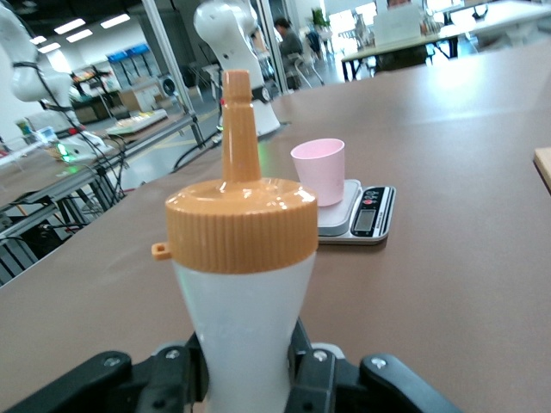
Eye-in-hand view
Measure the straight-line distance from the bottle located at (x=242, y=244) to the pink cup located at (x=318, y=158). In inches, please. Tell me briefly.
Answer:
Roughly 14.4 inches.
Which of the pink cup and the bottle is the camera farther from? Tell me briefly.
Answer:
Farther: the pink cup
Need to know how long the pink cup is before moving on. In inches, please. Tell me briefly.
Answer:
About 4.0 inches, I think.
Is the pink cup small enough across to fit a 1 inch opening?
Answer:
no
